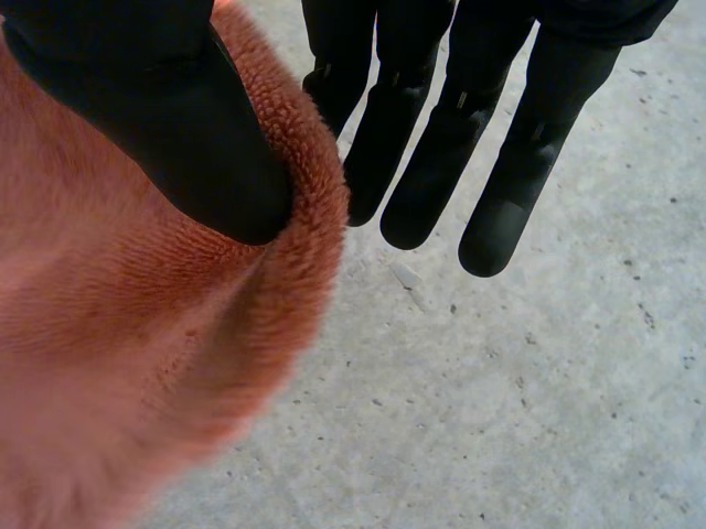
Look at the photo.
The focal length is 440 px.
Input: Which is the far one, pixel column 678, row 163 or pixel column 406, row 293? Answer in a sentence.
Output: The more distant is pixel column 678, row 163.
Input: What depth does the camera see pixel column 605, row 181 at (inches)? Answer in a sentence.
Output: Pixel column 605, row 181 sits about 24.5 inches away.
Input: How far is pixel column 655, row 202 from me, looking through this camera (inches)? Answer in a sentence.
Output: The camera is 24.4 inches from pixel column 655, row 202.
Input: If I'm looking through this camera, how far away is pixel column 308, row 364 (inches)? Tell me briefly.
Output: Looks like 20.6 inches.
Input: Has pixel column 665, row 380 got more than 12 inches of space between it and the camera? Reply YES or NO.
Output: YES
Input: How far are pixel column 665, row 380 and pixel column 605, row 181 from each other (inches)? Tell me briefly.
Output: Best guess: 11.0 inches.
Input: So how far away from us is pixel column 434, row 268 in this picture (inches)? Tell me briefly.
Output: Close to 22.3 inches.
